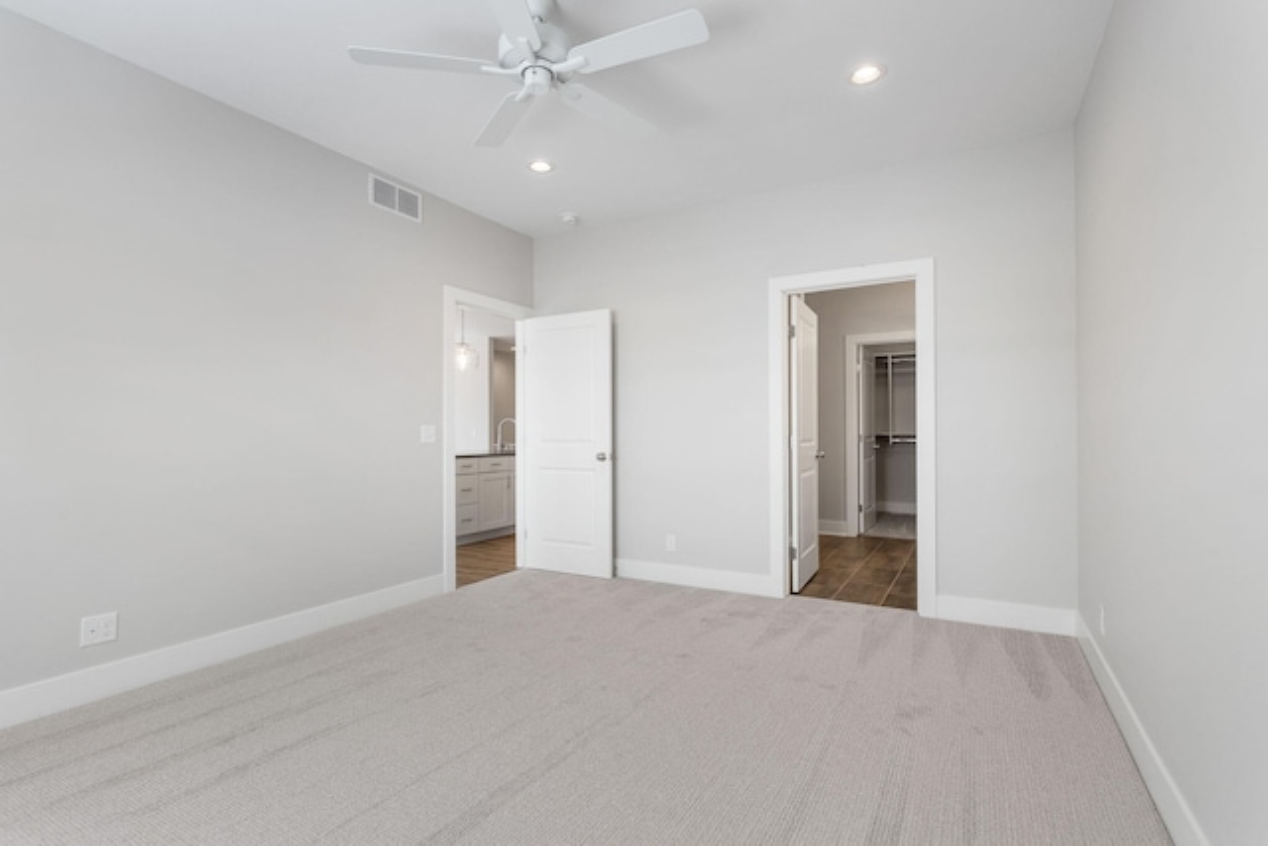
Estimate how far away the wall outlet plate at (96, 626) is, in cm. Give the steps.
Endpoints: (80, 629), (117, 629)
Actual span ~ 15.8 cm
Span in pixels = 117 - 80 = 37 px
Focal length ~ 610 px
Distance from the camera = focal length * actual span / span in pixels = 610 * 15.8 / 37 = 260.5 cm
